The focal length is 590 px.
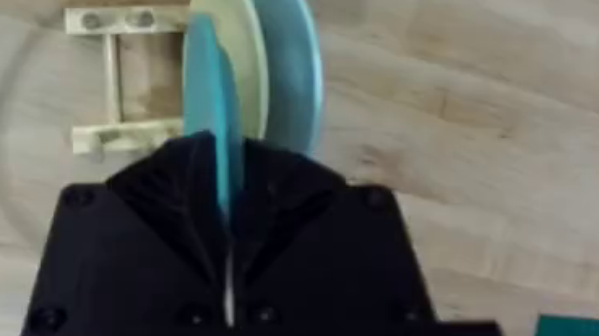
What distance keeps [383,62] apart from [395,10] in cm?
3.5

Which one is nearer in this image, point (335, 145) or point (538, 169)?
point (335, 145)

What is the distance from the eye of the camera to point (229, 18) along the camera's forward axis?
0.28 meters

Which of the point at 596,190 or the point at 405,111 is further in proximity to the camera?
the point at 596,190

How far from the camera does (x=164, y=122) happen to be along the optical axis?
343 millimetres

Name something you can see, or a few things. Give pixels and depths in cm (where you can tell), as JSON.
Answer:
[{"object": "turquoise plate", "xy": [213, 104]}, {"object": "light blue plate", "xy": [293, 54], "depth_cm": 26.8}, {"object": "dish rack", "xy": [122, 83], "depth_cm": 34.2}, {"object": "pale yellow plate", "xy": [239, 46]}]

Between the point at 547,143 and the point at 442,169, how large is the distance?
0.09 m

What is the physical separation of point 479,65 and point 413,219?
0.12 m

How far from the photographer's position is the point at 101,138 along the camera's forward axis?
13.09 inches

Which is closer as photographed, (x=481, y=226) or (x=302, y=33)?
(x=302, y=33)

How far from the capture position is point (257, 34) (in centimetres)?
25.1

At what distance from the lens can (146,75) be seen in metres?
0.35

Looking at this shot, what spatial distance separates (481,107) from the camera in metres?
0.43

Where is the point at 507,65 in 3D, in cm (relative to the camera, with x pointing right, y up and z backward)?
(14.3, 7.2, -43.0)

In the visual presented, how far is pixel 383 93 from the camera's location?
0.40 m

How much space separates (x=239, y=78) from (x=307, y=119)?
3.7 centimetres

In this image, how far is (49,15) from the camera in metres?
0.32

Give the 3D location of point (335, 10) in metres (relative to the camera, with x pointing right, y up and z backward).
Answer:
(0.023, 0.101, -0.379)
